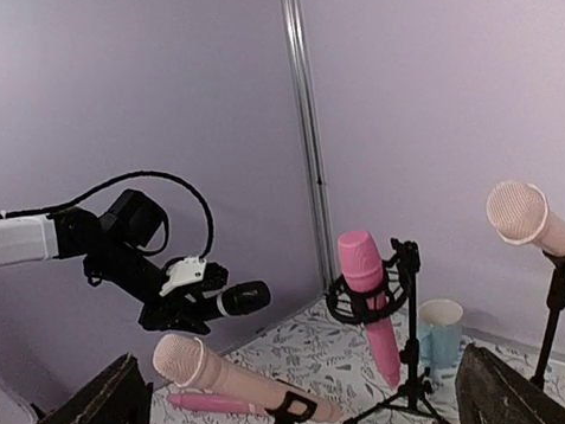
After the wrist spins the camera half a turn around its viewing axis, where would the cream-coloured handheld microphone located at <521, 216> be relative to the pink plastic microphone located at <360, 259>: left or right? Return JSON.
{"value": "left"}

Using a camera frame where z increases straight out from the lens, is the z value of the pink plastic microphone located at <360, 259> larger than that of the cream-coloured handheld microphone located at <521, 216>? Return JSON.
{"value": "yes"}

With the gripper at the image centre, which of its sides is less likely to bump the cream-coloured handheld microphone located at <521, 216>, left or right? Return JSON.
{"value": "left"}

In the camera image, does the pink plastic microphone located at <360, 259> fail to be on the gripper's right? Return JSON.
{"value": "no"}

